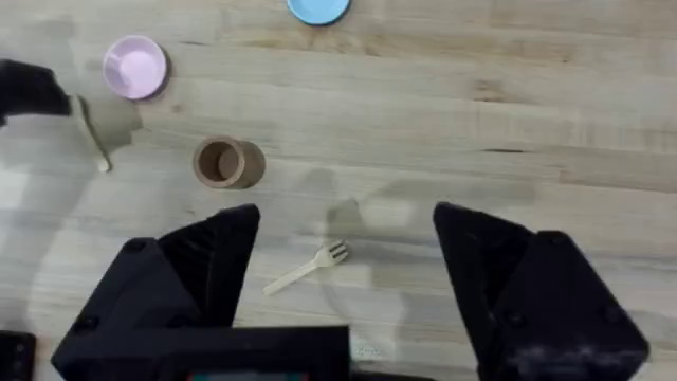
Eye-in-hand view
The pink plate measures 79 mm across.
